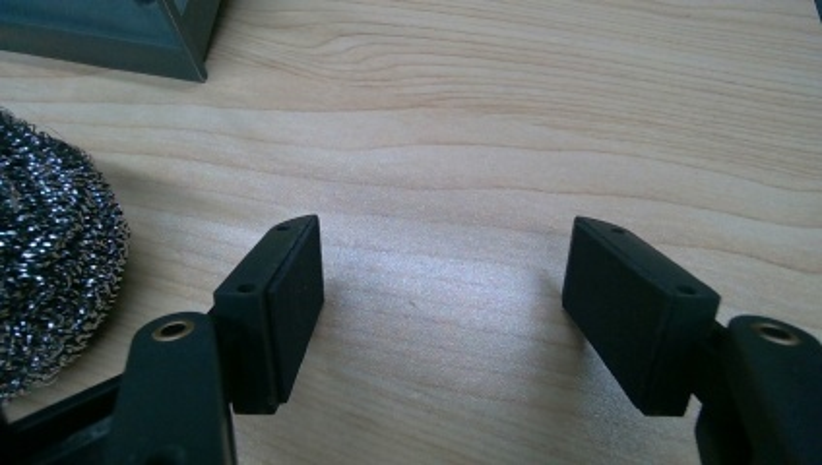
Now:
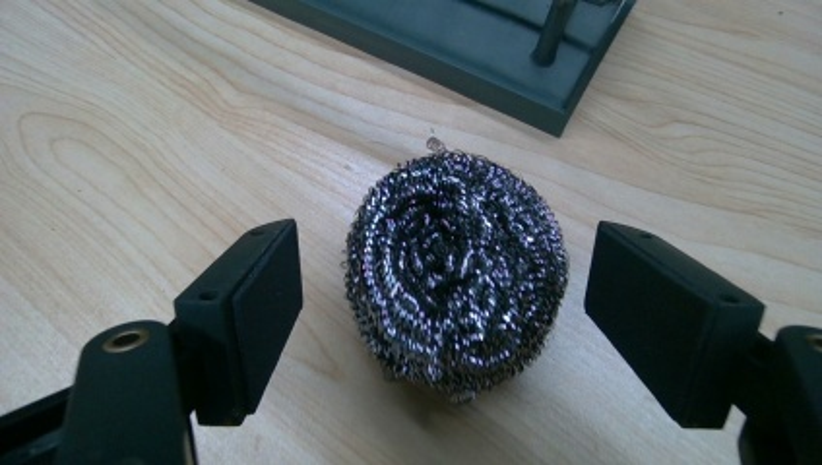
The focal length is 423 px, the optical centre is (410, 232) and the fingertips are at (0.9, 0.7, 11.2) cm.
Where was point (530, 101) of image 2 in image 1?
[153, 48]
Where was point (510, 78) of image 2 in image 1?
[119, 27]
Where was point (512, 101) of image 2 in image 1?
[139, 56]
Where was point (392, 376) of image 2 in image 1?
out of view
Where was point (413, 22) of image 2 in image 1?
out of view
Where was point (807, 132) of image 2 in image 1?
[475, 17]
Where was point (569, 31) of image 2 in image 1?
out of view
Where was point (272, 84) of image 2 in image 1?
out of view
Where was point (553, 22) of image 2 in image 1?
out of view
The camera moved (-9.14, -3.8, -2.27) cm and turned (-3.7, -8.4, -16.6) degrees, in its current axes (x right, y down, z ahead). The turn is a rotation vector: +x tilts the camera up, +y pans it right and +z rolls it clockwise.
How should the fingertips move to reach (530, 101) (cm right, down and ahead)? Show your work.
In image 1: (153, 48)
Lens distortion: small
Corrected for the turn = (153, 48) rotated by (3.7, 8.4, 16.6) degrees = (287, -28)
Disparity in x = 287 - 530 = -243 px
Pixels from centre = 287 - 410 = -123 px
Depth = (focal length * move right - pixels from centre * move ahead) / disparity = (423 * (-9.14) - (-123) * (-2.27)) / (-243) = (-3866.22 - 279.21) / (-243) = -4145.43 / (-243) = 17.1 cm
Right of the camera = (x - centre x) * depth / focal length = (530 - 410) * 17.1 / 423 = 4.9 cm
Down from the camera = (y - centre y) * depth / focal length = (101 - 232) * 17.1 / 423 = -5.3 cm
Offset = (right, down, depth) - fingertips = (4.9, -5.3, 17.1) - (0.9, 0.7, 11.2) = (4.0, -6.0, 5.9) cm
Is that point where the fingertips would close? no
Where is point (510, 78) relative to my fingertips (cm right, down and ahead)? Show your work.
In image 1: (119, 27)
Lens distortion: small
Corrected for the turn = (119, 27) rotated by (3.7, 8.4, 16.6) degrees = (262, -55)
Disparity in x = 262 - 510 = -248 px
Pixels from centre = 262 - 410 = -148 px
Depth = (focal length * move right - pixels from centre * move ahead) / disparity = (423 * (-9.14) - (-148) * (-2.27)) / (-248) = (-3866.22 - 335.96) / (-248) = -4202.18 / (-248) = 16.9 cm
Right of the camera = (x - centre x) * depth / focal length = (510 - 410) * 16.9 / 423 = 4.0 cm
Down from the camera = (y - centre y) * depth / focal length = (78 - 232) * 16.9 / 423 = -6.2 cm
Offset = (right, down, depth) - fingertips = (4.0, -6.2, 16.9) - (0.9, 0.7, 11.2) = (3.1, -6.9, 5.7) cm
Is that point where the fingertips would close? no
